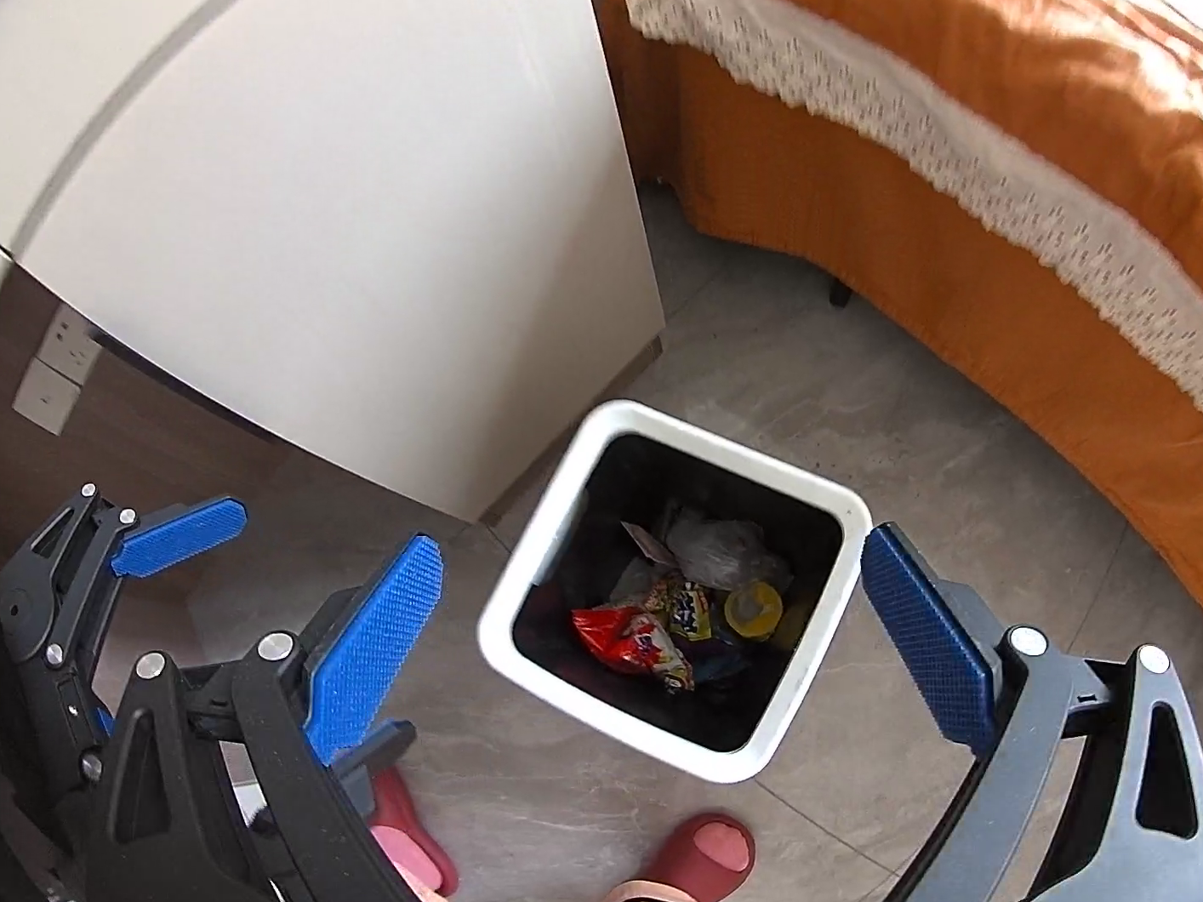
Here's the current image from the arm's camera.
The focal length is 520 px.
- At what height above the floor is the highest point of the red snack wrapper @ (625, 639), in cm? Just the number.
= 16.4
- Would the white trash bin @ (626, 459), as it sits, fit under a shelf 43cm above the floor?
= yes
